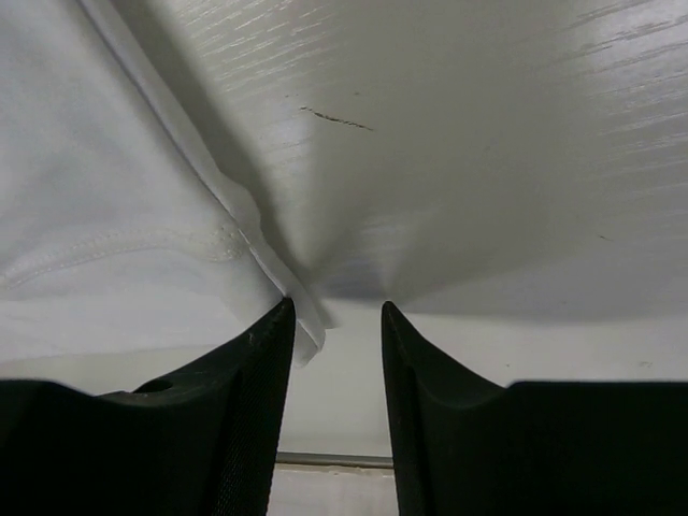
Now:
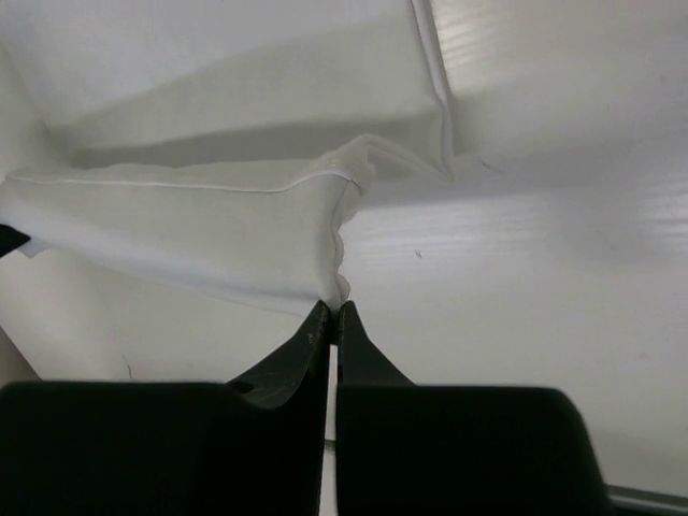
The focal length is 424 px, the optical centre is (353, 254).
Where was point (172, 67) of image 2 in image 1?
out of view
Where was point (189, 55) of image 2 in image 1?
out of view
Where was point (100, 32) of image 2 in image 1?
out of view
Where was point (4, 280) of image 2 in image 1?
out of view
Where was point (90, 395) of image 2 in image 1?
on the gripper
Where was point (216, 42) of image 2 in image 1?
out of view
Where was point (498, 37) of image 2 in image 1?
out of view
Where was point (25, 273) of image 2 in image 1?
out of view
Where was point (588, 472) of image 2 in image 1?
on the gripper
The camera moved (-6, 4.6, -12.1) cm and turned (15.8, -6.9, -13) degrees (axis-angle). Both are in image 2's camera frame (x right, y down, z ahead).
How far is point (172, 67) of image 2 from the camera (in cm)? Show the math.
Same point in image 1: out of view, so can't triangulate
Depth ≈ 27.2 cm
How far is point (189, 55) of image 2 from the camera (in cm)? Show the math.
Same point in image 1: out of view, so can't triangulate
Depth ≈ 26.3 cm
